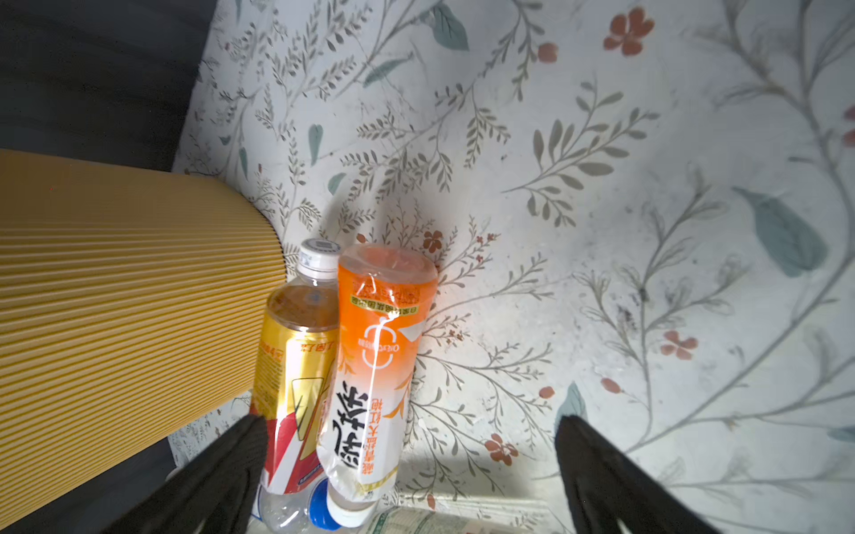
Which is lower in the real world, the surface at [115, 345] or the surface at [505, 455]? the surface at [505, 455]
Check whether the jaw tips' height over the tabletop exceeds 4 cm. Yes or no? yes
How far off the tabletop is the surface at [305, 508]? 4 cm
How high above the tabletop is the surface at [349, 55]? 0 cm
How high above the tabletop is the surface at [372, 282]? 5 cm
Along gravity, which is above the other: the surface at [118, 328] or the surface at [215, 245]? the surface at [118, 328]
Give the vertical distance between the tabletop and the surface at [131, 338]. 12 cm
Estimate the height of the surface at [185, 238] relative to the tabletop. 8 cm
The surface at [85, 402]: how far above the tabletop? 14 cm
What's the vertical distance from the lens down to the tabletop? 16 cm
